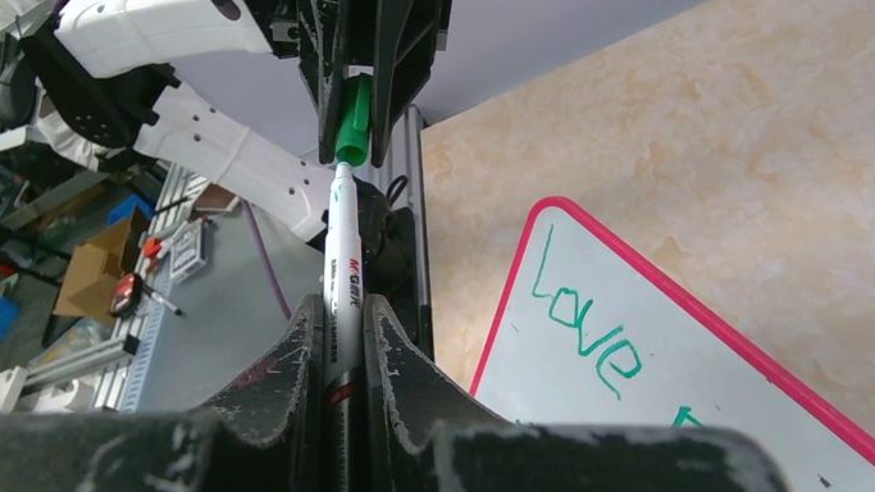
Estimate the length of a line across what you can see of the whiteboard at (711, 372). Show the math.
Physical span ≈ 19.7 cm
Endpoints: (503, 296), (860, 428)
Apparent span = √((860 - 503)² + (428 - 296)²) = 381 px
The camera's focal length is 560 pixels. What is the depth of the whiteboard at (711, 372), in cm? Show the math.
Distance from the camera = focal length · physical span / apparent span = 560 · 19.7 / 381 = 29.0 cm
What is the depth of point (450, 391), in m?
0.08
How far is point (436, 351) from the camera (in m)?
0.58
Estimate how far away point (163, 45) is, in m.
0.40
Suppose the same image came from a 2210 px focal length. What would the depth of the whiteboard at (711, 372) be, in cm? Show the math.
Distance from the camera = focal length · physical span / apparent span = 2210 · 19.7 / 381 = 114.3 cm
